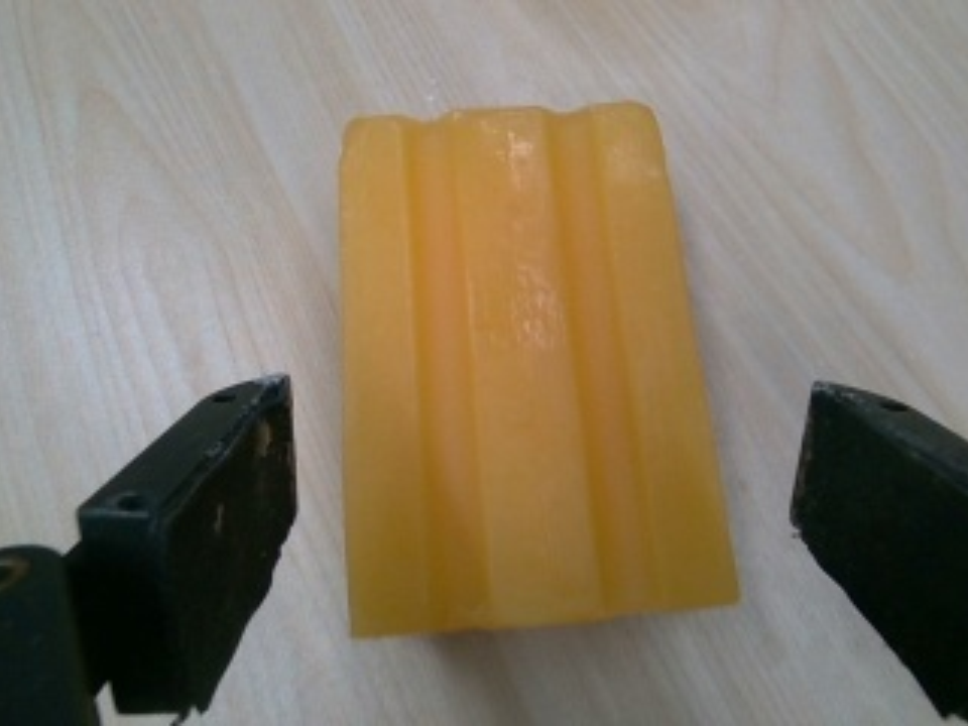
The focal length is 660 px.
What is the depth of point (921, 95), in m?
0.182
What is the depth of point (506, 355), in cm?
13.1
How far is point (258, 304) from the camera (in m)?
0.165
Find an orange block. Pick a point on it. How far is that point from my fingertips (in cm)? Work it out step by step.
Where the fingertips would meet: pixel (531, 400), depth ≈ 11.2 cm
Orange block: pixel (530, 488), depth ≈ 12.5 cm
Forward = object depth - fingertip depth = 12.5 - 11.2 = 1.3 cm
Right of the fingertips ≈ 0.1 cm
Down from the fingertips ≈ 1.7 cm
Distance = sqrt(forward^2 + right^2 + down^2) = sqrt(1.3^2 + 0.1^2 + 1.7^2) = 2.1 cm
